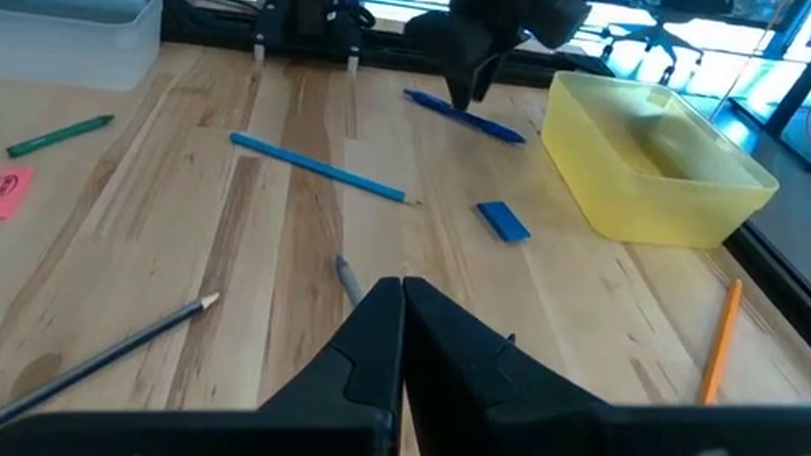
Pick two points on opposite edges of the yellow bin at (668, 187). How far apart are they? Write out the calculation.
Actual size ≈ 19.5 cm
Edge pixels: (551, 88), (724, 237)
Size in pixels = √((724 - 551)² + (237 - 88)²) = 228 px
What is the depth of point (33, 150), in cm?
41.0
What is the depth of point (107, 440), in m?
0.035
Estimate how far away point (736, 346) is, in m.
0.351
